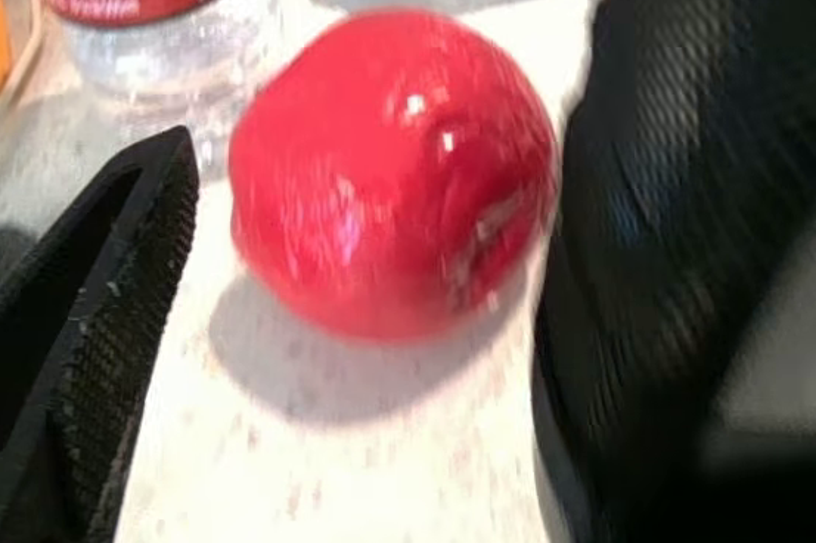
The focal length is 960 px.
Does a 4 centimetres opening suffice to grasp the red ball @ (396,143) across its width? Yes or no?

no

